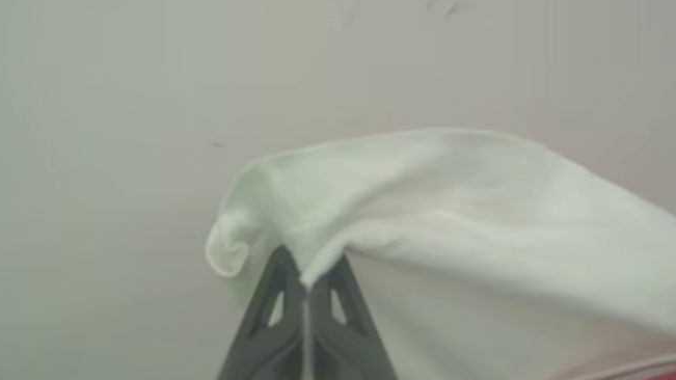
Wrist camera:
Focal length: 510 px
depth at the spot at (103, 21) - 0.26 m
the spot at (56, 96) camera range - 0.28 m
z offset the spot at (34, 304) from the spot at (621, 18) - 0.07 m
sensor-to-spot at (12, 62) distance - 0.27 m
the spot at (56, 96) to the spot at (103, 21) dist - 0.05 m
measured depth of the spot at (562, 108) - 0.29 m
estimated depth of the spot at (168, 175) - 0.30 m
